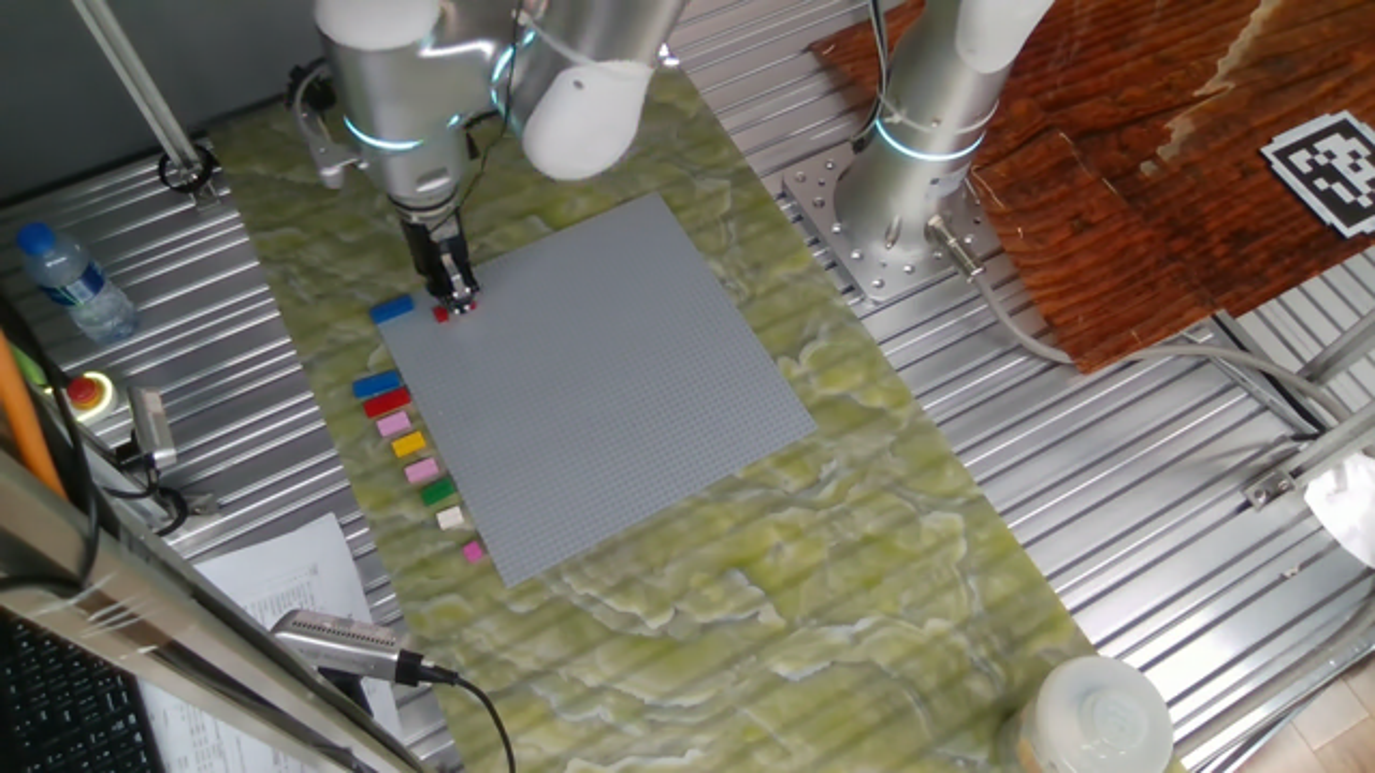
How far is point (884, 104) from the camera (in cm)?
107.6
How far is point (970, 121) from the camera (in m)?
1.038
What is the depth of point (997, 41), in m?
0.936
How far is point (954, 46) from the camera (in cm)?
94.5
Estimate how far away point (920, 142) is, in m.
1.067
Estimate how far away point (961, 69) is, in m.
0.969
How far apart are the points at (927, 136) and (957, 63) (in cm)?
10.5
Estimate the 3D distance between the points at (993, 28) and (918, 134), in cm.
16.0
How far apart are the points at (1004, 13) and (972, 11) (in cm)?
3.3
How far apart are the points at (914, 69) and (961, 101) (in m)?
0.059
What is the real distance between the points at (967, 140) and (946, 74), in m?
0.109
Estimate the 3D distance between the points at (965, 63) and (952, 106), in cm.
6.0
